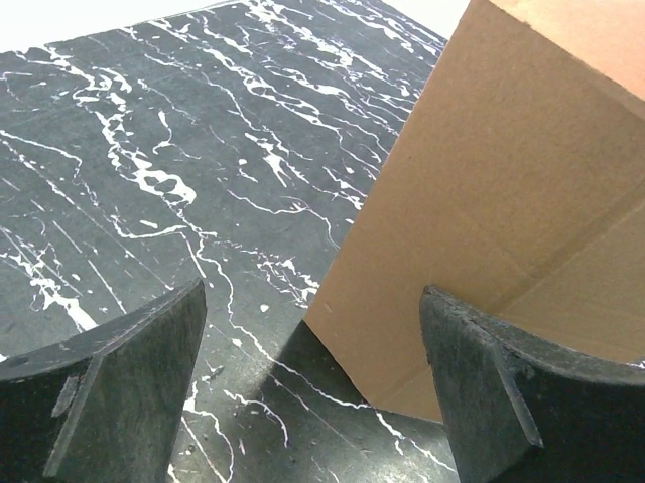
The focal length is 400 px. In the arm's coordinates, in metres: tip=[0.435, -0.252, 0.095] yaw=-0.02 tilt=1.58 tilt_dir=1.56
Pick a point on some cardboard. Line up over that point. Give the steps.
Cardboard: at (507, 196)
Going straight down, the gripper lands at: (266, 375)
Offset right in the image: about 0.036 m
Offset up in the image: about -0.004 m
Image right, in the arm's axes = (cos(yaw), sin(yaw)) = (cos(-0.02), sin(-0.02)) = (1.000, -0.020)
Image up, in the arm's axes = (-sin(yaw), cos(yaw)) = (0.020, 1.000)
Move = offset right * image right + offset up * image up = 0.036 * (1.000, -0.020) + (-0.004) * (0.020, 1.000) = (0.036, -0.005) m
Target = tip + move = (0.435, -0.252) + (0.036, -0.005) = (0.471, -0.257) m
Distance to move = sqrt(0.036^2 + (-0.005)^2) = 0.036 m
Already lined up (within 0.02 m)? 0.036 >= 0.02, so no
